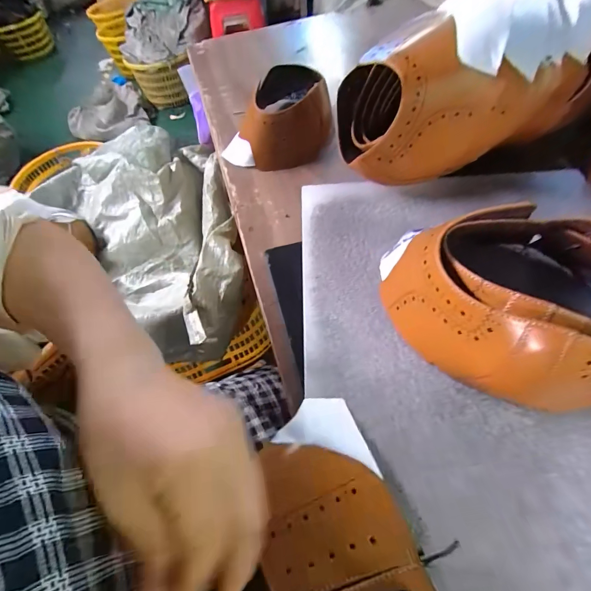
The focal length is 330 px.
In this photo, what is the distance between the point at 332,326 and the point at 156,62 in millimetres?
2284

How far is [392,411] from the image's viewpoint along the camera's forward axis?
24.8cm

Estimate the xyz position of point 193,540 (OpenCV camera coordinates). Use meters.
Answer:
(-0.045, 0.104, 0.145)

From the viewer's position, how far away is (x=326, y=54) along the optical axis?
2.719ft

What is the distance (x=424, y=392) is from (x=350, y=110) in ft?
1.007

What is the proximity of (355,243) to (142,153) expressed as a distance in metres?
0.621

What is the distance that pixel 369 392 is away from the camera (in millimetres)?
256

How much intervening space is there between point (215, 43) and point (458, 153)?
67.2 cm

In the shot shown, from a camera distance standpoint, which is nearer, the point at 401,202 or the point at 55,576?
the point at 55,576

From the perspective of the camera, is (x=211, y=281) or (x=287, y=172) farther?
(x=211, y=281)

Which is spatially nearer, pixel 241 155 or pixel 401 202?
pixel 401 202

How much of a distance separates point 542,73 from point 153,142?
757 millimetres

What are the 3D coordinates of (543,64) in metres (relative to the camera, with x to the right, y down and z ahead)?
(0.215, -0.204, 0.302)

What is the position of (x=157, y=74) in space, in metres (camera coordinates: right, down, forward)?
(-0.842, -1.341, 1.875)

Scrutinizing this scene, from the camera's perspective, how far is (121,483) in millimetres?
150

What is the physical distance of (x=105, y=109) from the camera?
2.091m

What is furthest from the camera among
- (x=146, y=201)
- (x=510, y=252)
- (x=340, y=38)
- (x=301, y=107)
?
(x=340, y=38)

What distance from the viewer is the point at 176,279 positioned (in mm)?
643

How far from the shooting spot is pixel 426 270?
236 millimetres

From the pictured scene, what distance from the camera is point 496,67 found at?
0.268 metres

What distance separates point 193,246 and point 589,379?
0.664 m

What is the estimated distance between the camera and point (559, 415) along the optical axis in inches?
9.65

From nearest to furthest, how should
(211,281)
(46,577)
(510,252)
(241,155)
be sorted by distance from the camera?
(46,577) → (510,252) → (241,155) → (211,281)
